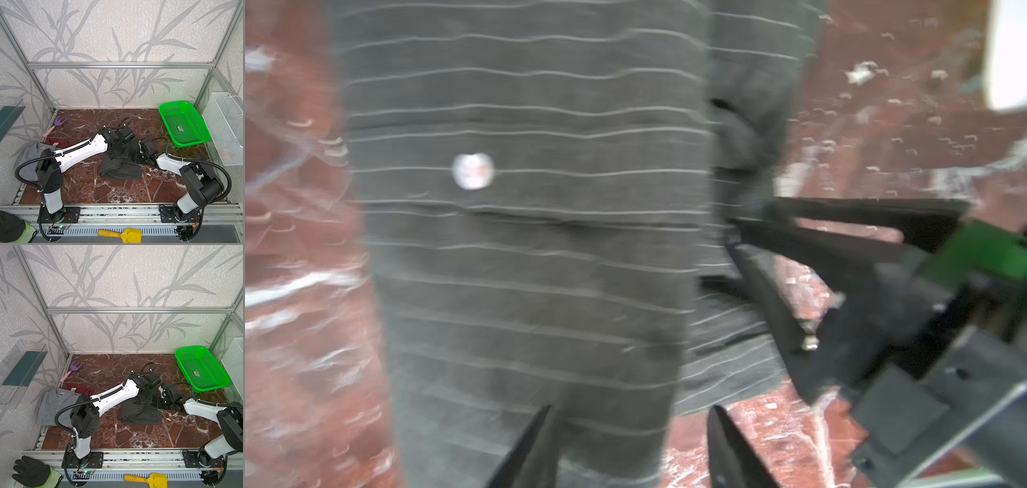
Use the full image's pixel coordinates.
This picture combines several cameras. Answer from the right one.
Depth of point (379,112) from the viewer, in millimetres? Leave out the unit.
Answer:
123
Which is nearer to the camera, would you say: point (873,158) or point (478,168)?
Answer:
point (478,168)
The white button @ (472,170) and point (379,112): distance, in millimetres? Leave out the unit.
Answer:
48
I'd like the distance from the camera to the white button @ (472,170). I need it in millimetres. Leave out the unit.
Answer:
115
Depth of point (410,127) from the viewer, in millimetres? Leave out the unit.
Answer:
120
How far is point (397,53) from where the picture was taken, in millimetres? Leave out the unit.
Answer:
121
